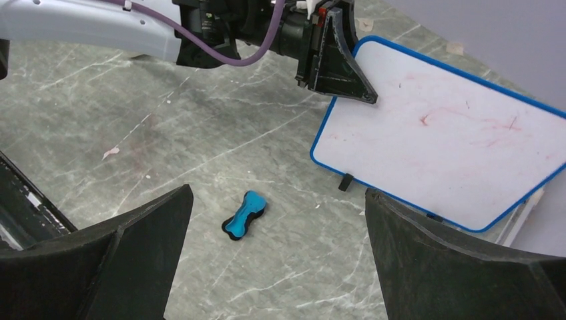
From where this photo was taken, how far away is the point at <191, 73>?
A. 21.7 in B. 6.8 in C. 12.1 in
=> A.
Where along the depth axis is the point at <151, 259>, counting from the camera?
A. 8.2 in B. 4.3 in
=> B.
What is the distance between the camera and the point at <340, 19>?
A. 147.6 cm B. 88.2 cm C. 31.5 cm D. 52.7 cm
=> C.
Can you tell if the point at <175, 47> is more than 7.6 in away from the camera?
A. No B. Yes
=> B.
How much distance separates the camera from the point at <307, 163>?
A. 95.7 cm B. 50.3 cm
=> B.
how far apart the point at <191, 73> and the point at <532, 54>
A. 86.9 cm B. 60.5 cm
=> B.
